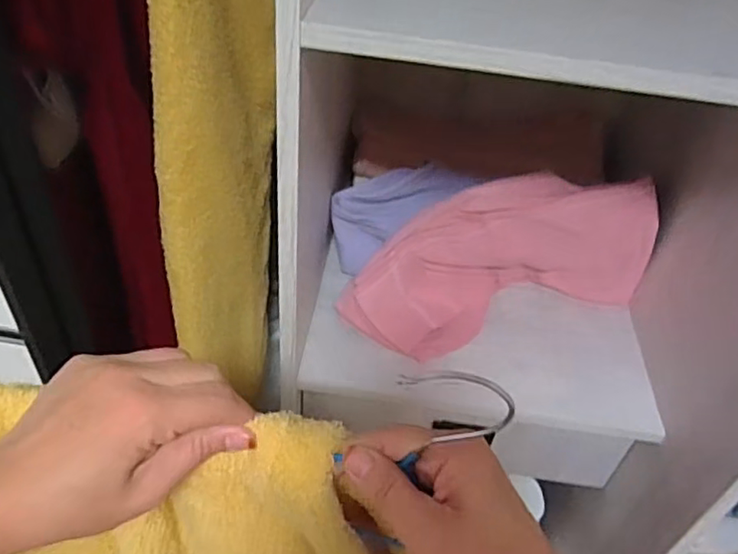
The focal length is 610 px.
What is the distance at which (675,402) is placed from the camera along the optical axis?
2.093ft

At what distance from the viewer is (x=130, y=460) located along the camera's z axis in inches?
10.42

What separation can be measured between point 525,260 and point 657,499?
29.9 centimetres

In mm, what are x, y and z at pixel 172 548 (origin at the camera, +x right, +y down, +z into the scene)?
(-119, 165, 368)

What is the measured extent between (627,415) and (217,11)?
586 mm

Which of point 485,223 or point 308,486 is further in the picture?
point 485,223

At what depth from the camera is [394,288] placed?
69.1cm

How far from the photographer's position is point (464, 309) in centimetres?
74.5

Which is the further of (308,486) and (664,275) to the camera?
(664,275)

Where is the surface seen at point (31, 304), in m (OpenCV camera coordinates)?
(-0.275, 0.023, 0.494)

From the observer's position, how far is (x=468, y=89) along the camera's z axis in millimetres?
924

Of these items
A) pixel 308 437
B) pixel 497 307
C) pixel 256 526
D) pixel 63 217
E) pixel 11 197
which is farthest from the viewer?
pixel 497 307

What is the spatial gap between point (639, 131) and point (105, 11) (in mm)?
658

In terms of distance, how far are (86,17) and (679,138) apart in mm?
640

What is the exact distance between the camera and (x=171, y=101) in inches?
19.96

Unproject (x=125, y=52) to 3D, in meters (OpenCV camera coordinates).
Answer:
(-0.238, -0.220, 0.593)

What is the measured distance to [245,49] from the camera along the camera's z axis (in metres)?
0.575

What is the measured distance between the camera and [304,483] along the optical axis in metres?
0.300

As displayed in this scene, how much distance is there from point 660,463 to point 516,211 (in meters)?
0.316

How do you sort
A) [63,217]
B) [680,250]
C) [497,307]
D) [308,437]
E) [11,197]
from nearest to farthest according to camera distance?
1. [308,437]
2. [11,197]
3. [63,217]
4. [680,250]
5. [497,307]

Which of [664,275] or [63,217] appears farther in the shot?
[664,275]

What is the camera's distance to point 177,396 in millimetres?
275

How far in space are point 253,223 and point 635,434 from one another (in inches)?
19.10
